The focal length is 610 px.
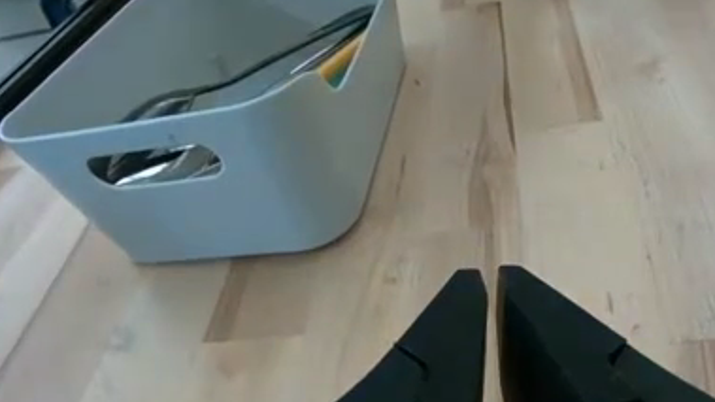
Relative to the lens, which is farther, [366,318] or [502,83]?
[502,83]

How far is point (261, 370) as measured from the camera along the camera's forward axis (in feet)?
0.779

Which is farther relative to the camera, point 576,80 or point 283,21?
point 283,21

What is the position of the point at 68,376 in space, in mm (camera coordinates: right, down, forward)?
(-116, 71, 265)

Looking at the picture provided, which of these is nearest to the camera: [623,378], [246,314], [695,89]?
[623,378]

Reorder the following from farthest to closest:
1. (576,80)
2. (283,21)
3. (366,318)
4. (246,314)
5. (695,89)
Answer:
(283,21) → (576,80) → (695,89) → (246,314) → (366,318)

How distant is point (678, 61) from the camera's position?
0.304 meters

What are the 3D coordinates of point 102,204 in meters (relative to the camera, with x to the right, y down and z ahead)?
(-0.107, 0.001, 0.273)

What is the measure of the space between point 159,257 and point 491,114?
178 millimetres

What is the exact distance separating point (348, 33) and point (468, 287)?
291 millimetres

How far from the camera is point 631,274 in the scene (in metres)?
0.217

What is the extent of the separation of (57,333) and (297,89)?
0.161 meters

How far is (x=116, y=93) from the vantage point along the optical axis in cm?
32.9

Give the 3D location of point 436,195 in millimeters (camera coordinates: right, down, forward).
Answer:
(37, -3, 282)

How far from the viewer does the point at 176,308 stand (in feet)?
0.908

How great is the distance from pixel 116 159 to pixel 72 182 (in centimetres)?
2.9

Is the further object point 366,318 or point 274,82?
point 274,82

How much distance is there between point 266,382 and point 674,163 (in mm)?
191

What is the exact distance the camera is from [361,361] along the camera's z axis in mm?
227

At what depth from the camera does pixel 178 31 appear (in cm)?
37.9

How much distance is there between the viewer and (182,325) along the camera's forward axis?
268 mm

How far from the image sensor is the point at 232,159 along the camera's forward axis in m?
0.238

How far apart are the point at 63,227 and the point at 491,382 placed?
25.6 cm
